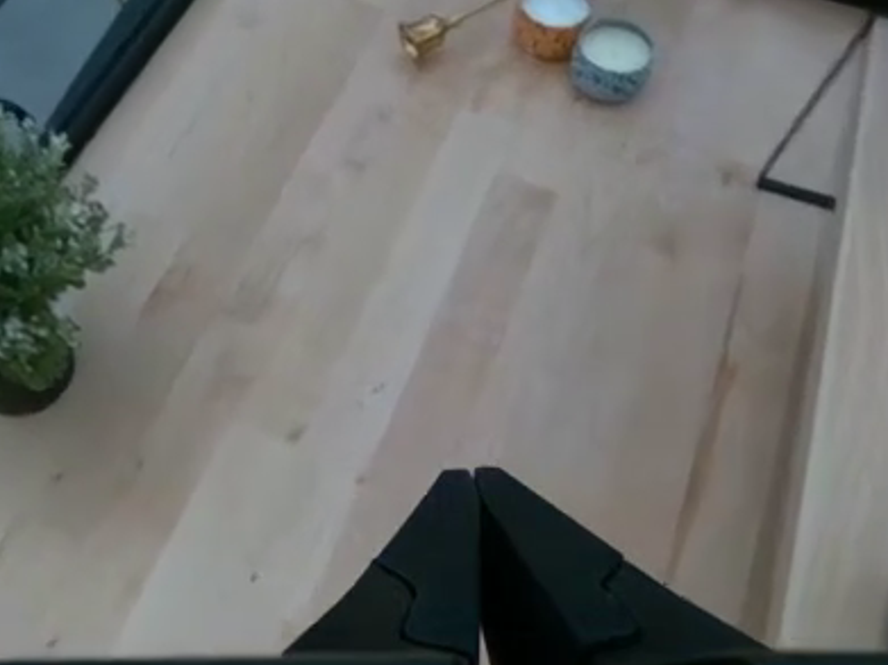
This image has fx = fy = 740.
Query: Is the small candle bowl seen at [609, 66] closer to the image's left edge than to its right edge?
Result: no
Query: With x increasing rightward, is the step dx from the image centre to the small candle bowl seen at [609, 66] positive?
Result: yes
